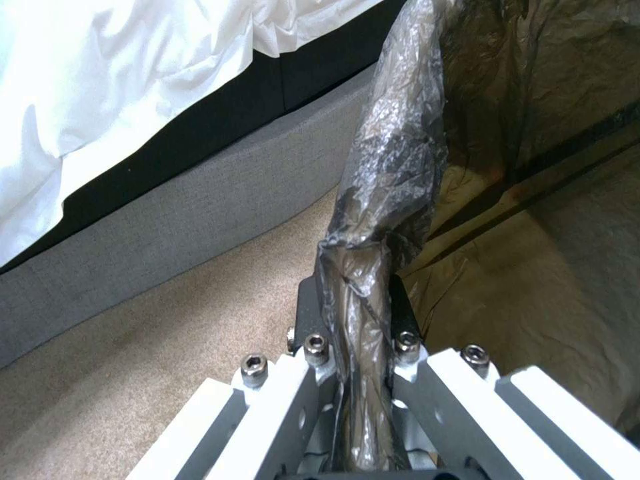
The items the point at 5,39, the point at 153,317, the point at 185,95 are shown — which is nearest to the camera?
the point at 5,39

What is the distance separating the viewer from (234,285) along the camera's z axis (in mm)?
602

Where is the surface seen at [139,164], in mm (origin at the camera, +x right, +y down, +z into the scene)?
(-265, -88, 473)

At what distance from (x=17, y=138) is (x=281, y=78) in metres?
0.380

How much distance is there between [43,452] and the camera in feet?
1.460

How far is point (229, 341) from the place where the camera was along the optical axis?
1.760 ft

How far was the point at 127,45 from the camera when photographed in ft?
1.170

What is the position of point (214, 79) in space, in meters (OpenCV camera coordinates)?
(-0.143, -0.167, 0.438)

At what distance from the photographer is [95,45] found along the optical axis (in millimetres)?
335

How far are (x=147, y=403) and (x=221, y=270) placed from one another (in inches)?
8.44

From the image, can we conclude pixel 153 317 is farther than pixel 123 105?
Yes

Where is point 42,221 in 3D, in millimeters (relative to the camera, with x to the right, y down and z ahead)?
(-308, -18, 354)

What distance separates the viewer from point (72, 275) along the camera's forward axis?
1.647ft

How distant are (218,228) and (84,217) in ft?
0.707

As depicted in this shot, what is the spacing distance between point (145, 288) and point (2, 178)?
11.70 inches

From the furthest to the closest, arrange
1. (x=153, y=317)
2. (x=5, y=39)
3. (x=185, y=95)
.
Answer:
(x=153, y=317) > (x=185, y=95) > (x=5, y=39)

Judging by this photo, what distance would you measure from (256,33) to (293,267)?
311 millimetres

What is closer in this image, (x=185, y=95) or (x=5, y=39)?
(x=5, y=39)

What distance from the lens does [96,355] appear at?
1.731 feet

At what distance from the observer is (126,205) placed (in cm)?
49.7

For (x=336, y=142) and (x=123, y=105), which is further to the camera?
(x=336, y=142)

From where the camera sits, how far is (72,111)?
0.337m

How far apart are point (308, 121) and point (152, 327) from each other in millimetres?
404
